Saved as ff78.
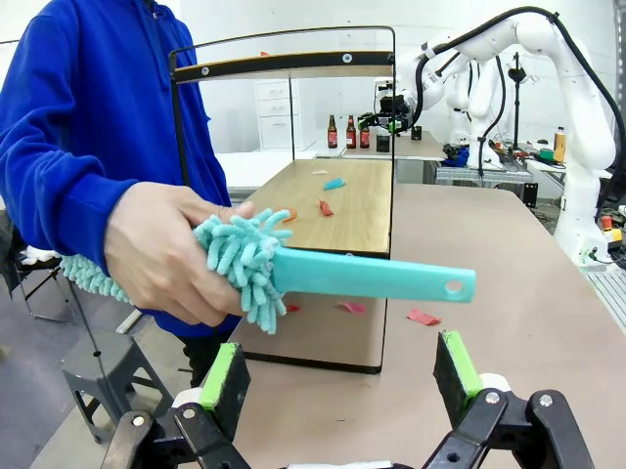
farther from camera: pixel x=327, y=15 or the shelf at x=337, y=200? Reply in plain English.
For pixel x=327, y=15 versus the shelf at x=337, y=200, the deeper object is pixel x=327, y=15.
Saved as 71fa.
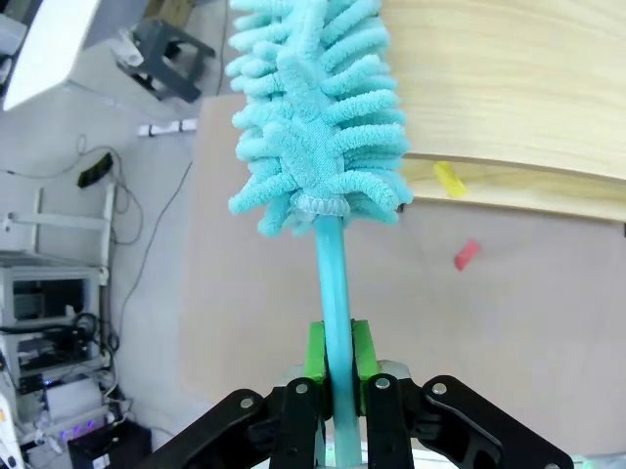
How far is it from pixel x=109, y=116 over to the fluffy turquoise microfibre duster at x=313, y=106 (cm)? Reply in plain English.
As the crow flies, pixel x=109, y=116 to the fluffy turquoise microfibre duster at x=313, y=106 is 239.8 centimeters.
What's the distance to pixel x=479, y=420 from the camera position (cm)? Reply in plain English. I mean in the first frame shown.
The distance between the lens and pixel x=479, y=420 is 7.9 centimeters.
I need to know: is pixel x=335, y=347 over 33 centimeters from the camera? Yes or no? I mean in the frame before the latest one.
Yes.
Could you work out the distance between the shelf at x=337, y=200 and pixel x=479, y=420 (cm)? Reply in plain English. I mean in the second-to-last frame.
The distance from the shelf at x=337, y=200 to pixel x=479, y=420 is 40.1 centimeters.
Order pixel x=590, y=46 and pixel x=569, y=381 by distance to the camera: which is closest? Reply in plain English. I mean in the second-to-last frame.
Looking at pixel x=590, y=46 and pixel x=569, y=381, the camera sits closer to pixel x=569, y=381.
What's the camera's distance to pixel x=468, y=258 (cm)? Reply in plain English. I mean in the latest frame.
Pixel x=468, y=258 sits 50.5 centimeters from the camera.
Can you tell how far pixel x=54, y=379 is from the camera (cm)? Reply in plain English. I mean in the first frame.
From where the picture was taken, pixel x=54, y=379 is about 125.7 centimeters away.
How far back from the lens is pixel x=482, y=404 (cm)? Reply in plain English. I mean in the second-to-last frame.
The range from the camera to pixel x=482, y=404 is 8.5 centimeters.
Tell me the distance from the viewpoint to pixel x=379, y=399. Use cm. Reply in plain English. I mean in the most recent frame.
From the lens, pixel x=379, y=399 is about 9.8 centimeters away.
